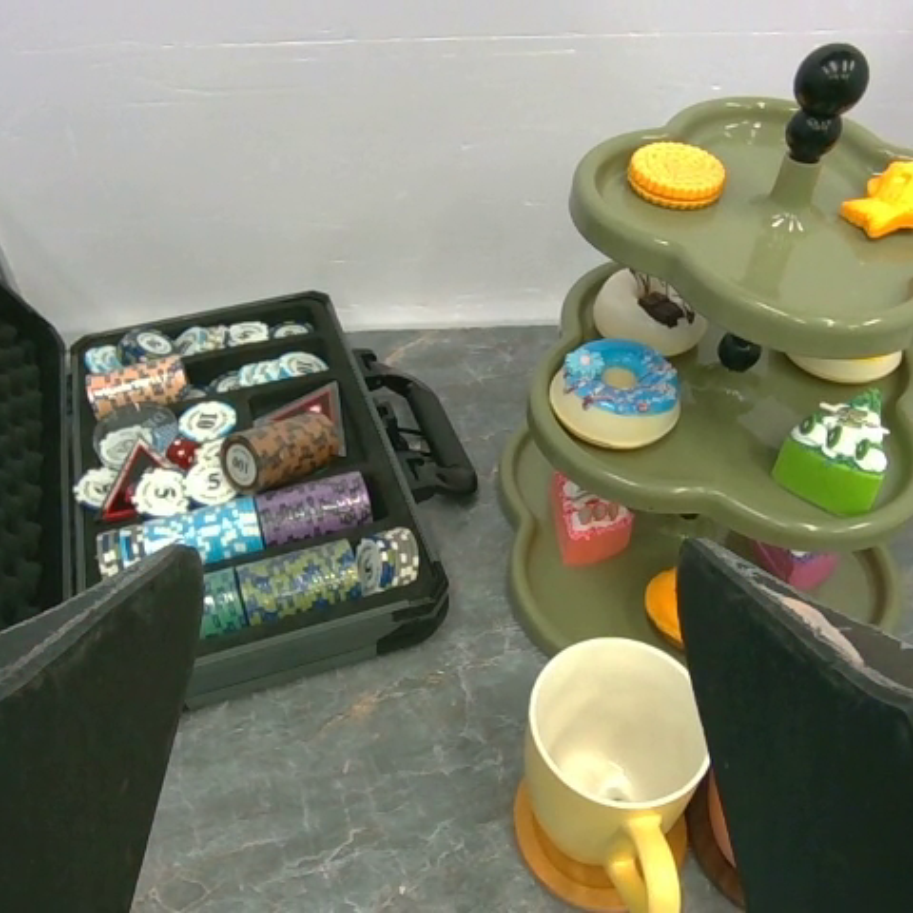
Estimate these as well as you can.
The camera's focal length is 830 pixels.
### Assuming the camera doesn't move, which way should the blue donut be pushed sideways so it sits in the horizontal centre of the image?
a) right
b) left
b

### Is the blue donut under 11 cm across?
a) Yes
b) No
a

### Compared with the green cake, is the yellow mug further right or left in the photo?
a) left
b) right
a

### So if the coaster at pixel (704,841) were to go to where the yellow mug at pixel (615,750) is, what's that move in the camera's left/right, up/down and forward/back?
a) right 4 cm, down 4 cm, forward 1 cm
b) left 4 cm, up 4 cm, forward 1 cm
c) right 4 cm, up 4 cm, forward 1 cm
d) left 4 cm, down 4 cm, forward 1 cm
b

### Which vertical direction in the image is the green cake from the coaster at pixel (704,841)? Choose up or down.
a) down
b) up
b

